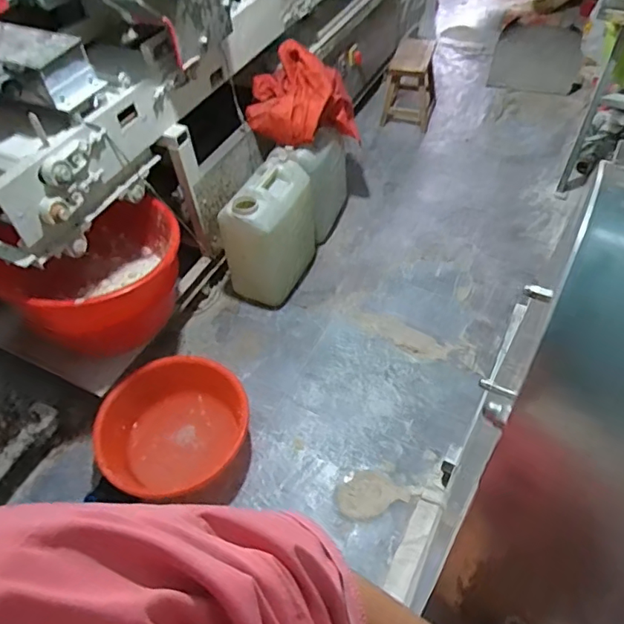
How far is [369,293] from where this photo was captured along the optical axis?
5.922ft

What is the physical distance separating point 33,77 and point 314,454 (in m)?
1.182

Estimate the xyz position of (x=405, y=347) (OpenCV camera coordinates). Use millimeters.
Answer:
(293, 111, 1658)

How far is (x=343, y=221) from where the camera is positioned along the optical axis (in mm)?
2048

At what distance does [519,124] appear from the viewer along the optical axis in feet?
7.563

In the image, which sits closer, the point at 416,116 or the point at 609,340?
the point at 609,340

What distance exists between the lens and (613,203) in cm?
36.1

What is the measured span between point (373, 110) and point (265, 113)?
2.794 ft

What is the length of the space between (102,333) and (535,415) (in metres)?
1.341

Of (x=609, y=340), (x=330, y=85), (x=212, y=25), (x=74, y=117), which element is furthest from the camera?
(x=330, y=85)

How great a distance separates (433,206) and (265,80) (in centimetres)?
79.7

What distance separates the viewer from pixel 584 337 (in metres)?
0.327

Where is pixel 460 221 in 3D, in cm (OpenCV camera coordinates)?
(55.5, -33.6, 196.8)

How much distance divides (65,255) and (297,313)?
756 millimetres

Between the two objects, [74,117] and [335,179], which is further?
[335,179]

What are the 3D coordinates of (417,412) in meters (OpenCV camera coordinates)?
(0.309, 0.296, 1.555)

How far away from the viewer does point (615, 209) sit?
1.172ft

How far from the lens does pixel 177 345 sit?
171.4 centimetres

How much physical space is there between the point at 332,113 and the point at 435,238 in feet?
1.944

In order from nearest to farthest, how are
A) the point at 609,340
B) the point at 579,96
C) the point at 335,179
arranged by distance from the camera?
the point at 609,340
the point at 335,179
the point at 579,96

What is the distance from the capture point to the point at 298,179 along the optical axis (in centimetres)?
163.8

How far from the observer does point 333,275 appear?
1863 millimetres

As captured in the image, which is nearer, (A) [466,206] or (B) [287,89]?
(B) [287,89]
